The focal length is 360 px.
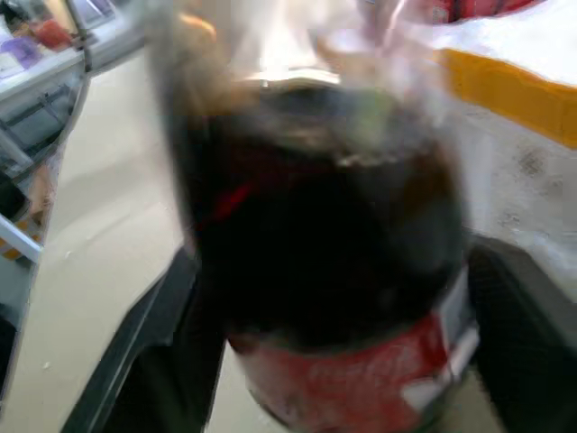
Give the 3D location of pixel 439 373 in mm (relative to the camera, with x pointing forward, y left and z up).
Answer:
(63, -28, -28)

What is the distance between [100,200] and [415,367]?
1.026 feet

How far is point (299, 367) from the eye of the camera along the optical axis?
0.061 m

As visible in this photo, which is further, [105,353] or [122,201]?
[122,201]

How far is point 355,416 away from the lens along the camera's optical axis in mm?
64

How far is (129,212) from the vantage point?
0.283 meters

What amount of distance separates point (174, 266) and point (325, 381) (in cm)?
3.6

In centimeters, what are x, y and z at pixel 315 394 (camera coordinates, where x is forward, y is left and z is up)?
(6.3, -0.5, -3.2)

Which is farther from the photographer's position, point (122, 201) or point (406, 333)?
point (122, 201)

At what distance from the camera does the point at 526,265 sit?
65 mm

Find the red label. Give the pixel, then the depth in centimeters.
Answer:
(361, 379), 6.0 centimeters

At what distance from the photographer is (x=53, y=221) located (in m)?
0.312

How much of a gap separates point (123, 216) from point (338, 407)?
261mm

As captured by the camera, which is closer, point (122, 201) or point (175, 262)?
point (175, 262)

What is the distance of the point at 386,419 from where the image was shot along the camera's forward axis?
6.5cm

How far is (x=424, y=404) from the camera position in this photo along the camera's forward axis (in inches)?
2.56

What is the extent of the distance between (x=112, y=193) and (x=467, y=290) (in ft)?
1.015

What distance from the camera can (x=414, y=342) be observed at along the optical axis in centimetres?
6.0
